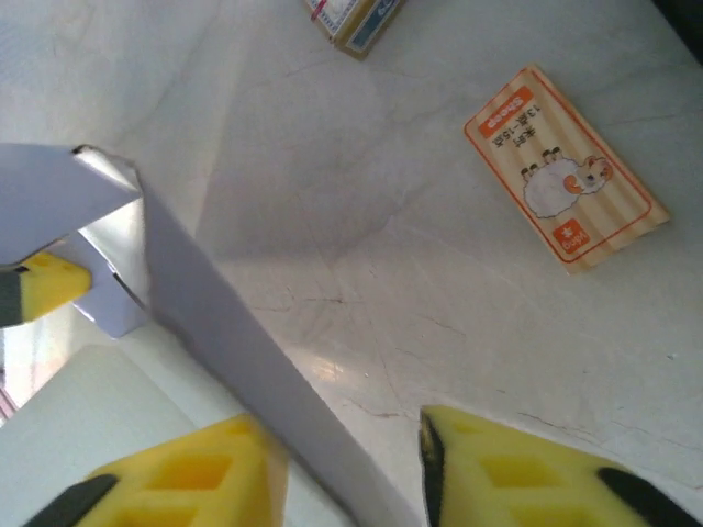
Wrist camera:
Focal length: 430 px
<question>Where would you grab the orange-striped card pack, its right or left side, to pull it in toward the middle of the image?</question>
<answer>left</answer>
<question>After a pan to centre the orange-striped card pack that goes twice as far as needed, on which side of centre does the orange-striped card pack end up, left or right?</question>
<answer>left</answer>
